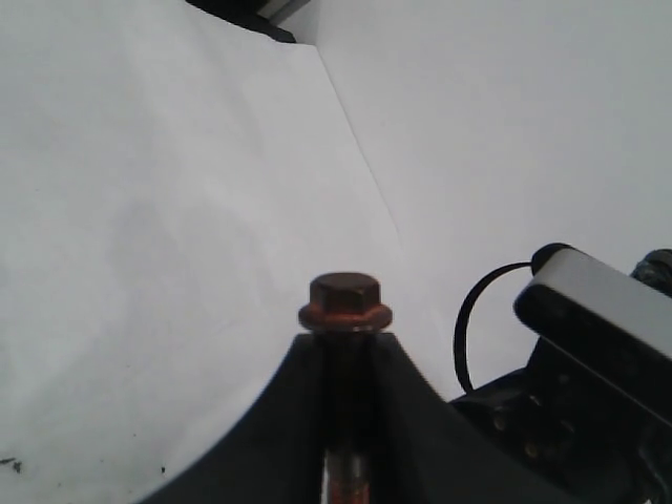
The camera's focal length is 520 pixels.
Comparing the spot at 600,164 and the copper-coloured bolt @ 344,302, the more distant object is the spot at 600,164.
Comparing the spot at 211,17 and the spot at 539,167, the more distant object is the spot at 539,167.
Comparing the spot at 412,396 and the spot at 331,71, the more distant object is the spot at 331,71.
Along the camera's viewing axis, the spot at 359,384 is 4.1 in out.
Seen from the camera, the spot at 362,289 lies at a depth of 4.2 in.
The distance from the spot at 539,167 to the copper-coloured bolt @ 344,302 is 23.4 in.
